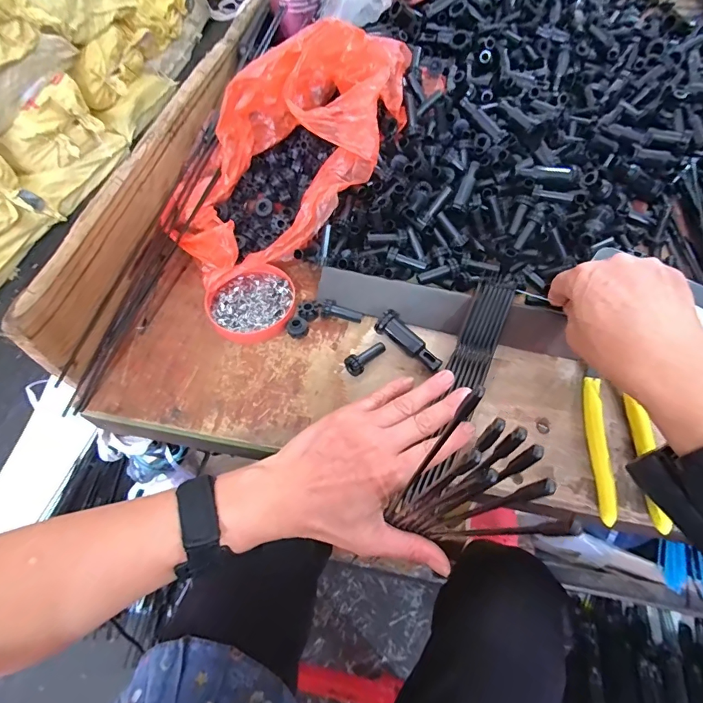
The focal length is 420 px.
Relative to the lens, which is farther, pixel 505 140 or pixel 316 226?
pixel 505 140

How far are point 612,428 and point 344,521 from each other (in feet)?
0.75

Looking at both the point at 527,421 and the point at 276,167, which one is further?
the point at 276,167

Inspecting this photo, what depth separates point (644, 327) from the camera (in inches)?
9.95

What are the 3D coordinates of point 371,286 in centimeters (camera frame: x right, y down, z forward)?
(1.8, -6.1, 39.6)

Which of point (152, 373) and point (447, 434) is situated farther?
point (152, 373)

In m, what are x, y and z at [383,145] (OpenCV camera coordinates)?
(0.032, -0.206, 0.424)

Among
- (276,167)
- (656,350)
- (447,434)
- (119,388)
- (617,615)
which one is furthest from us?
(617,615)

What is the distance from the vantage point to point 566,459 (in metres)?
0.33

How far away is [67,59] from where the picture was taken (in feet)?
4.75

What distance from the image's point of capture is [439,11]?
21.77 inches

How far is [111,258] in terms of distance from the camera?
1.220 ft

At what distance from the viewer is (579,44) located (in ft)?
1.76

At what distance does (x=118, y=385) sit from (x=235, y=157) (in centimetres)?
24.5

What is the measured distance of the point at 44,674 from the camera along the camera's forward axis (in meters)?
0.89

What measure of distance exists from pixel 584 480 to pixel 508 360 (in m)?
0.11

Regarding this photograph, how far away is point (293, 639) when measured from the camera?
1.420 feet

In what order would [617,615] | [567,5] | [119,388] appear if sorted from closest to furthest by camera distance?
[119,388]
[567,5]
[617,615]

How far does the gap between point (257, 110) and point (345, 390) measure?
0.30 metres

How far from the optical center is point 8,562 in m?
0.24

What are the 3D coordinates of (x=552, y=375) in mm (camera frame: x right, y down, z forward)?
(174, 20, 367)

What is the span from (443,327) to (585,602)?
34.22 inches

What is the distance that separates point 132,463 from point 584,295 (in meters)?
0.47
